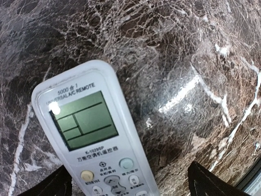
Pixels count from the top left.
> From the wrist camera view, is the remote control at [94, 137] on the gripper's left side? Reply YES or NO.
YES.
